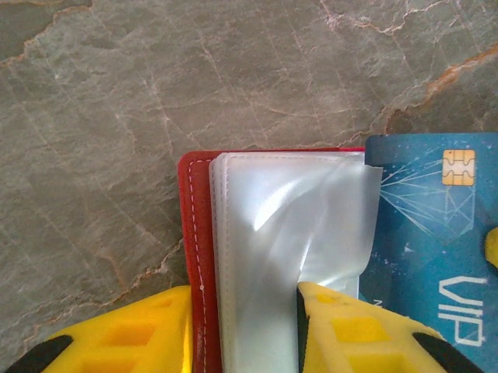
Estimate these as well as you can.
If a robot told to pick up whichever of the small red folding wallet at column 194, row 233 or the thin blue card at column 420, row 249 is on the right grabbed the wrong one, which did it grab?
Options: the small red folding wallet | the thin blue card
the small red folding wallet
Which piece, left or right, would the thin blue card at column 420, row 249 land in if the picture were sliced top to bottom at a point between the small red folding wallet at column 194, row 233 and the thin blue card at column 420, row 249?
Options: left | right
right
